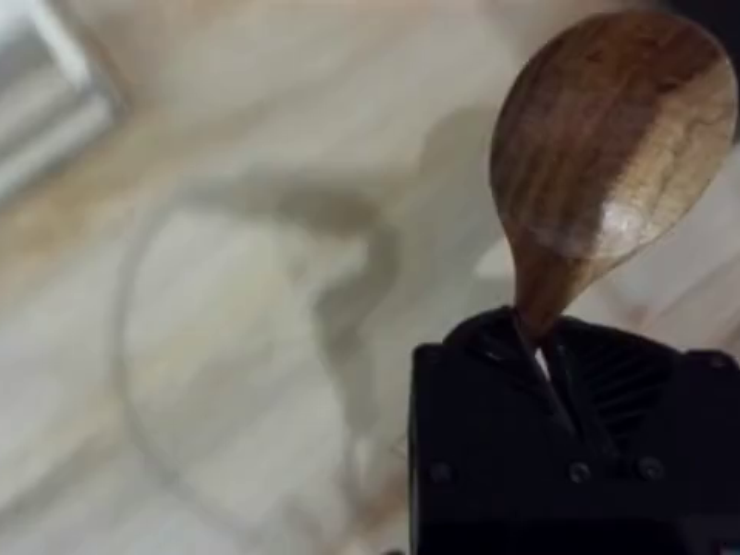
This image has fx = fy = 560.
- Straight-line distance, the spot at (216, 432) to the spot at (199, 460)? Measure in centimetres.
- 1.8 centimeters.
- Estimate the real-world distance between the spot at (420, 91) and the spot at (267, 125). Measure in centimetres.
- 9.1 centimeters.
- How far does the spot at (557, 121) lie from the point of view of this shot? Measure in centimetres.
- 17.8 centimeters.
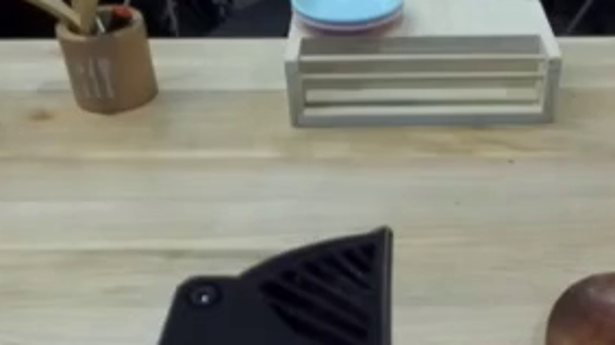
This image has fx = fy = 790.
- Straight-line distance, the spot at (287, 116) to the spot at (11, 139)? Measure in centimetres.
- 18.9 centimeters.
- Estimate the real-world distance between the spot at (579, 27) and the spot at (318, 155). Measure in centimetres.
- 225.4 centimeters.
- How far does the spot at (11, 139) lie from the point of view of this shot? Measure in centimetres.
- 57.0 centimeters.
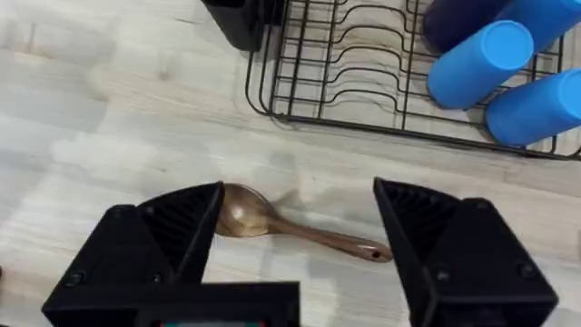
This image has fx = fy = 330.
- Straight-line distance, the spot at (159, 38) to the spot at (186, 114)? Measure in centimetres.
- 11.8 centimeters.
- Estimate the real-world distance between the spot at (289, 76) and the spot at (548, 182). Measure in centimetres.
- 36.5 centimeters.
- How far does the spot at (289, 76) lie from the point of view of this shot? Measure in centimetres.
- 45.4 centimeters.
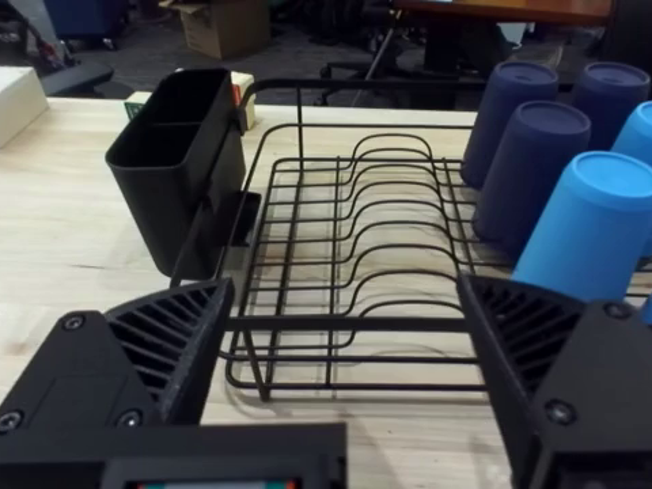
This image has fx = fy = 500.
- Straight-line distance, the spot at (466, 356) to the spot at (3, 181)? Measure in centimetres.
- 48.8 centimeters.
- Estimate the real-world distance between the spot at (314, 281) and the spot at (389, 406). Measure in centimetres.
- 12.1 centimeters.
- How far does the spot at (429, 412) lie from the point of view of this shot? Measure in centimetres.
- 31.1 centimeters.
